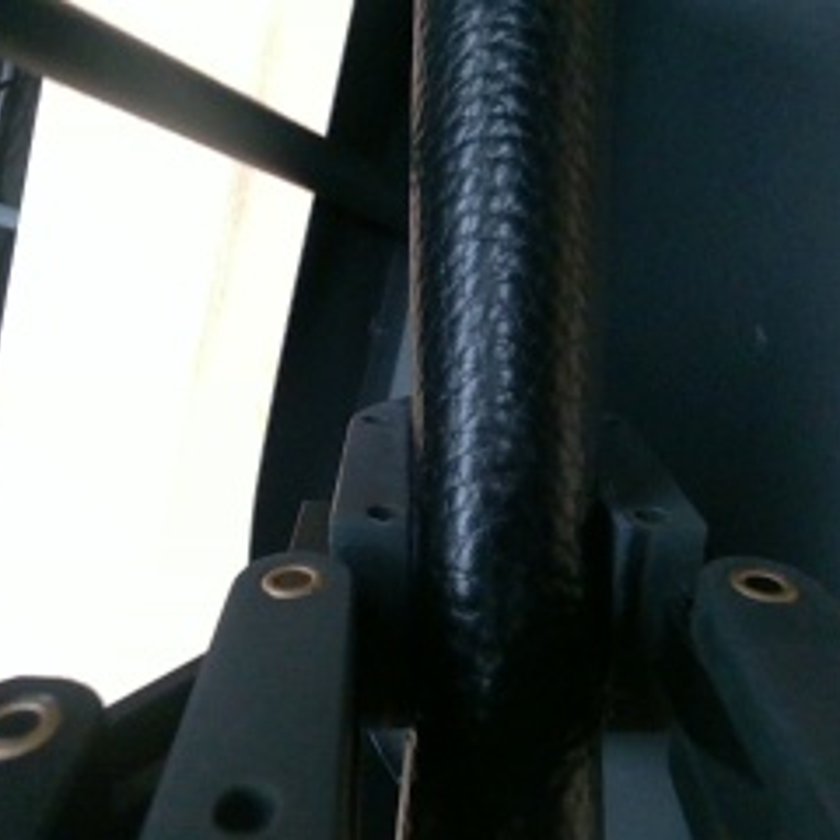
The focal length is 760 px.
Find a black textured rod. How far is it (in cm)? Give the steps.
Position in the image: (505, 782)
Edge pixels: (413, 419), (581, 420)
Size in pixels = sqrt((581 - 413)**2 + (420 - 419)**2) = 168 px
Physical size ~ 1.8 cm
Distance from the camera = focal length * physical size / size in pixels = 760 * 1.8 / 168 = 8.1 cm
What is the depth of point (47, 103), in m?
0.32
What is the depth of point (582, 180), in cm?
8.3
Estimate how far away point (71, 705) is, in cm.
6.0
